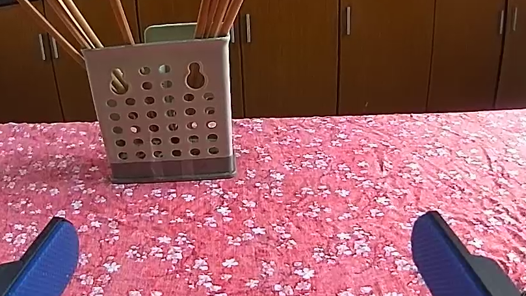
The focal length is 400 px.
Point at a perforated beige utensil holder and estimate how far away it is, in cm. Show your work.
Location: (161, 95)
Edges: (97, 114), (230, 107)
Span in pixels = √((230 - 97)² + (114 - 107)²) = 133 px
Actual span ≈ 12.6 cm
Distance = focal length · actual span / span in pixels = 400 · 12.6 / 133 = 37.9 cm
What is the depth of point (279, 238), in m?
0.311
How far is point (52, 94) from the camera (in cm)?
152.4
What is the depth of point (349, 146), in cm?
44.5
